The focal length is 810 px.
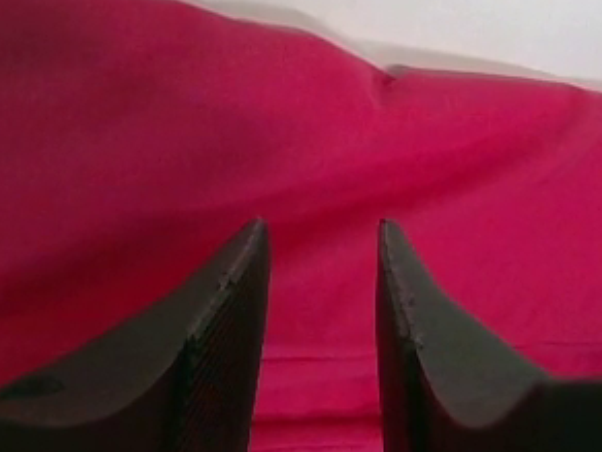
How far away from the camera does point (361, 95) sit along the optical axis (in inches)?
8.18

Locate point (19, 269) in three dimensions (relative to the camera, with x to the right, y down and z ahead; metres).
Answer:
(-0.061, 0.009, 0.181)

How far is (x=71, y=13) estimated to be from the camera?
161 millimetres

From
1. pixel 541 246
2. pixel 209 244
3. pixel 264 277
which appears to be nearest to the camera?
pixel 264 277

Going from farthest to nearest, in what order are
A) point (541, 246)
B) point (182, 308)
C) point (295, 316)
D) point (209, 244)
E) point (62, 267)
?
point (541, 246) > point (295, 316) > point (209, 244) > point (62, 267) > point (182, 308)

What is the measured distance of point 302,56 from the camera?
196 mm

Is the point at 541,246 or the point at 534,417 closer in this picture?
the point at 534,417

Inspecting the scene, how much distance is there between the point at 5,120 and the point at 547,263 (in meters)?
0.201

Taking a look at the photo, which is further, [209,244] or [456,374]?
[209,244]

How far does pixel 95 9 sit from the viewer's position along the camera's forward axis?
16.4 cm

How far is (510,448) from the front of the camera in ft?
0.140

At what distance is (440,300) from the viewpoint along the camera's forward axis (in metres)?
0.107

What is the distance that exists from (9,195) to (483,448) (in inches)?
5.74

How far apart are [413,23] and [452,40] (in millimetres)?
18

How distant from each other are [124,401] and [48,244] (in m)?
0.118

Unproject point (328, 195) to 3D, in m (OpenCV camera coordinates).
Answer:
(0.008, -0.009, 0.223)

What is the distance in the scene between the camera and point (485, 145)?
0.250 metres

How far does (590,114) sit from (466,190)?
0.058 metres

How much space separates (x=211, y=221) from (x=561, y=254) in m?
0.151

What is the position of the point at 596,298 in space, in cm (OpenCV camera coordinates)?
(11.9, 2.9, 32.2)

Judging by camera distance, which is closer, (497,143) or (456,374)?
(456,374)

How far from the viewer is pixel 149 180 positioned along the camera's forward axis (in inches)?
7.43

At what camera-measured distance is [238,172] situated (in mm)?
201
